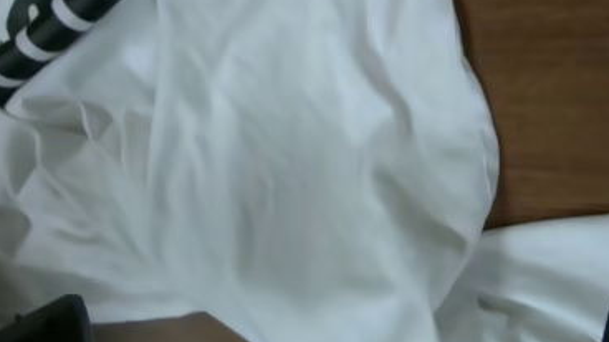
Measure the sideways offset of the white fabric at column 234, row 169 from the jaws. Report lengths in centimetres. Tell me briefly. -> 7.0 cm to the left, more or less.
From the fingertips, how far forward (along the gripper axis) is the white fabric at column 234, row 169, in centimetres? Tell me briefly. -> It's 18.9 cm.
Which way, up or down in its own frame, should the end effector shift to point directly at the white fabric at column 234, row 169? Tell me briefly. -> It's down.
